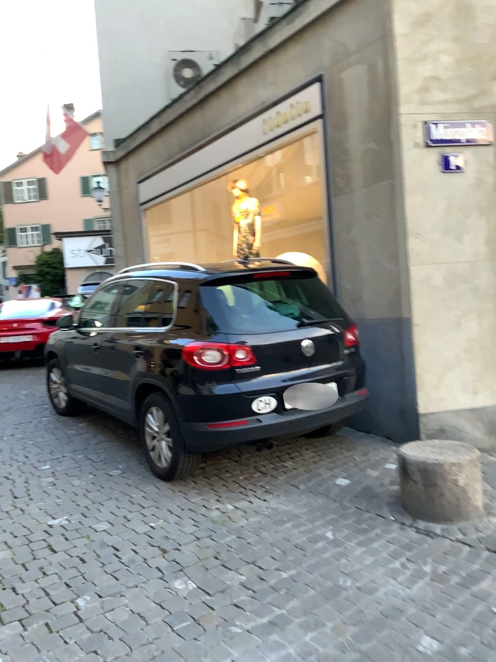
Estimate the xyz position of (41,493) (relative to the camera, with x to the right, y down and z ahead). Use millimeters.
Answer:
(-1439, 1190, 3850)

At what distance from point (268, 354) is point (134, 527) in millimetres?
1450

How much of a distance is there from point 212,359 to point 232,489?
94 centimetres

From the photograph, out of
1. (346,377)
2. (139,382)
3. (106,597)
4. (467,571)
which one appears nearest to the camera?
(106,597)

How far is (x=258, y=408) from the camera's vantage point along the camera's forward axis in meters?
3.82

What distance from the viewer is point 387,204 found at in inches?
186

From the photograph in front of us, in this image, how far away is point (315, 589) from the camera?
2.63m

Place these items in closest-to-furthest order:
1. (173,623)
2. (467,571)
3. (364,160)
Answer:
(173,623) < (467,571) < (364,160)

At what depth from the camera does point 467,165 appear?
15.0 feet

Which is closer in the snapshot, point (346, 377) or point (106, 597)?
point (106, 597)

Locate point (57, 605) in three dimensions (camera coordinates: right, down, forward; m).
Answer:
(-0.87, 1.28, 2.51)

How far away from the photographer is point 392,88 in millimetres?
4547

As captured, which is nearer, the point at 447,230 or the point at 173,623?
the point at 173,623

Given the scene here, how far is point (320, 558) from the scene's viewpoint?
2.93 meters

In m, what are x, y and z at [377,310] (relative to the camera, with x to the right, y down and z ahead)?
(1.17, -0.12, 4.93)

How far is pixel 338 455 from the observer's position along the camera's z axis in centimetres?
454

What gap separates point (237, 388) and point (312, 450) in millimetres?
1276

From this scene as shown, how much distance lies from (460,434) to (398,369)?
0.72m

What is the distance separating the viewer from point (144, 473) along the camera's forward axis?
4.26 m

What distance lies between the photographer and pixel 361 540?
124 inches

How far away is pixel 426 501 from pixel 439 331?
1652mm

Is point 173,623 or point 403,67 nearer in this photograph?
point 173,623

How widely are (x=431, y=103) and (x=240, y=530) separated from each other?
3.62 meters
